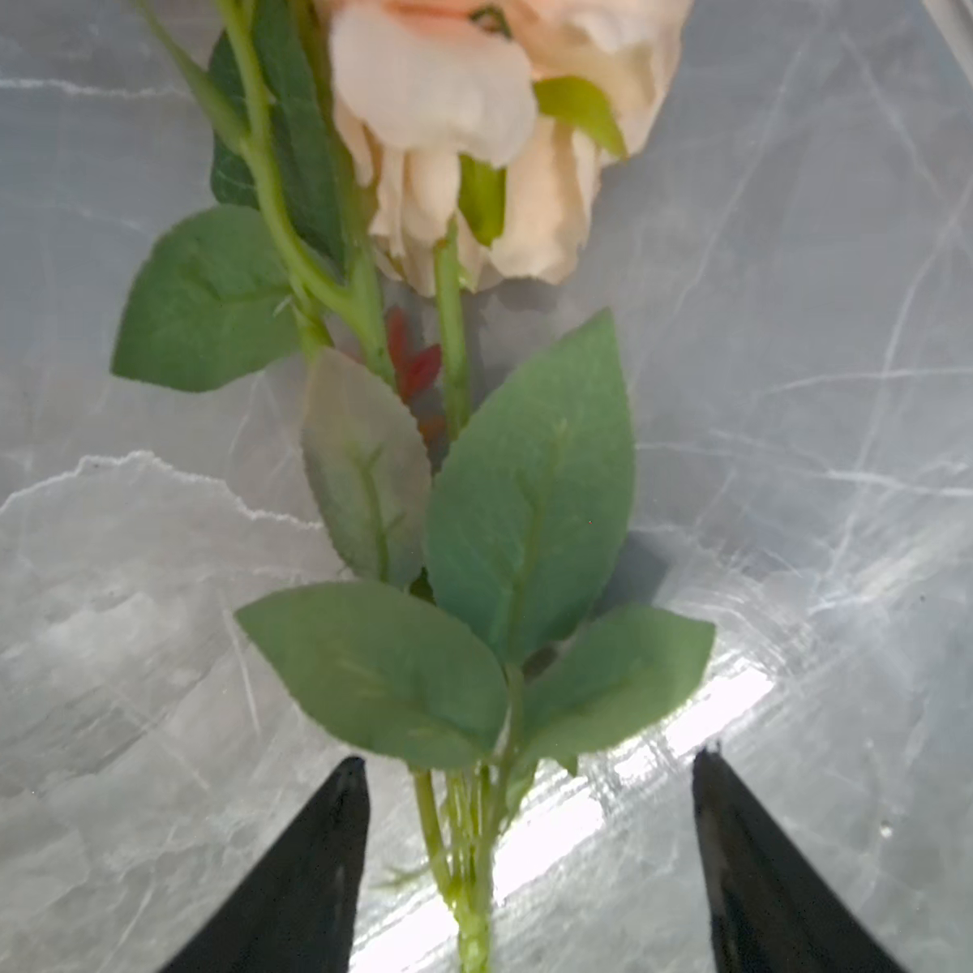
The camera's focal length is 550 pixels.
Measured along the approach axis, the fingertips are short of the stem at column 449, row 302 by 3.3 centimetres.
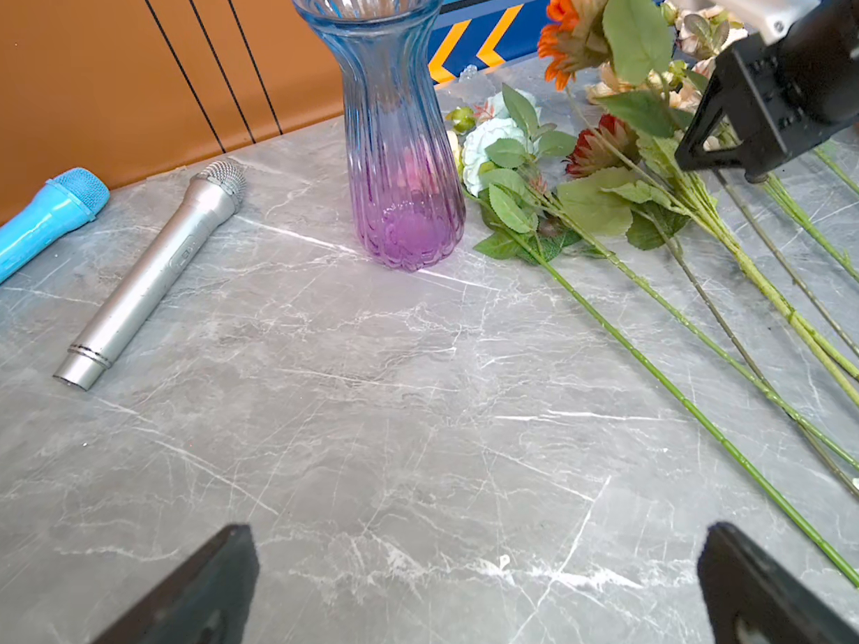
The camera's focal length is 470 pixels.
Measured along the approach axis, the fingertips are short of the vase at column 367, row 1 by 31.9 centimetres.
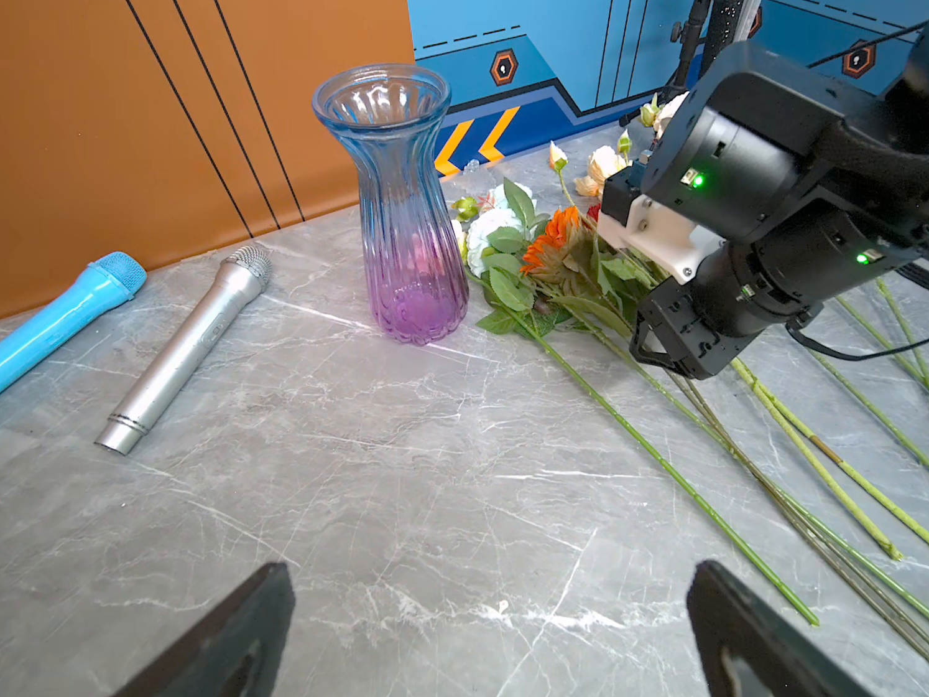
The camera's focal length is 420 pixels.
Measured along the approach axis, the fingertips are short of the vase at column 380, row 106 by 31.5 centimetres.
